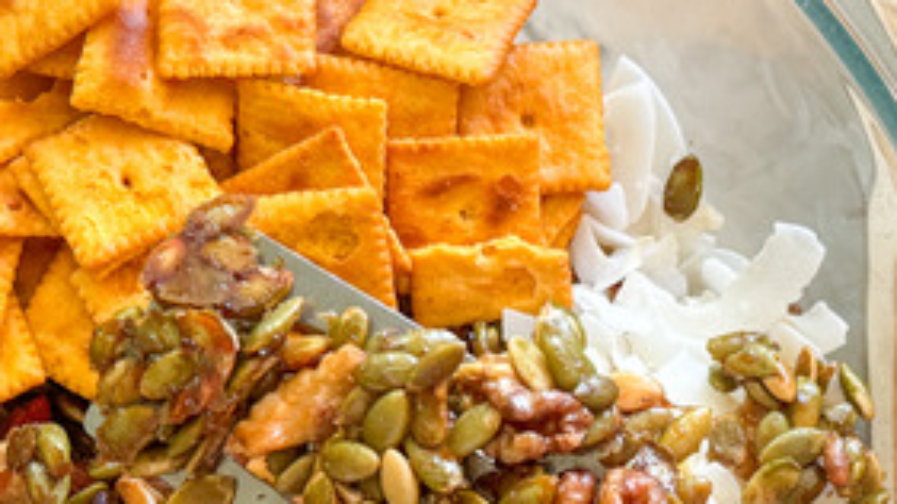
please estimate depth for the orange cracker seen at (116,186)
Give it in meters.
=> around 0.428 m
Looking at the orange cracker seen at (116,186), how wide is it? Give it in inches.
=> around 0.9 in
